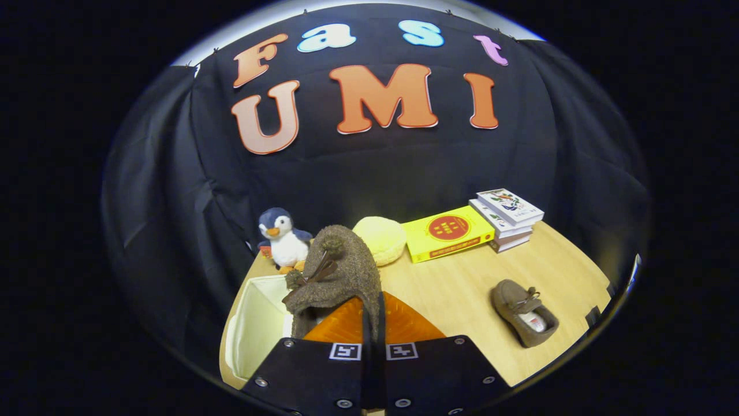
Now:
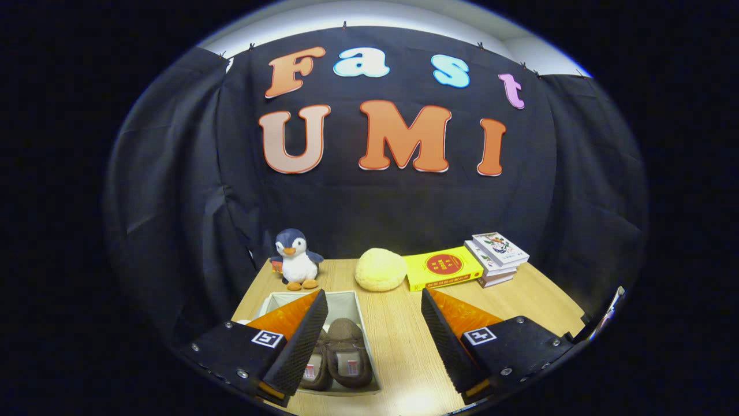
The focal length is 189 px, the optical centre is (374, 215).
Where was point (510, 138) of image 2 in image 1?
[500, 91]
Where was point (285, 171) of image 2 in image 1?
[264, 152]
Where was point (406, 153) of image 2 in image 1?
[388, 111]
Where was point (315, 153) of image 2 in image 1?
[291, 127]
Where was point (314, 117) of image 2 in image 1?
[284, 93]
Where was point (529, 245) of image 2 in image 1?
[541, 200]
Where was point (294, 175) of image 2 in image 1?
[274, 155]
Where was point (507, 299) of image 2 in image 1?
[526, 265]
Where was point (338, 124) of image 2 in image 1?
[310, 95]
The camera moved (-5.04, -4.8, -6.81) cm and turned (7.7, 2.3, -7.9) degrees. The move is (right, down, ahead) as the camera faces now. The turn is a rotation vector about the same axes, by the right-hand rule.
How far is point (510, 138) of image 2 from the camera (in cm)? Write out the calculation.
Same point in image 1: (500, 91)
Lens distortion: too large to triangulate
Estimated depth: about 66.8 cm
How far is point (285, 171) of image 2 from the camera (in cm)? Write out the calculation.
Same point in image 1: (264, 152)
Lens distortion: too large to triangulate
Estimated depth: about 71.1 cm
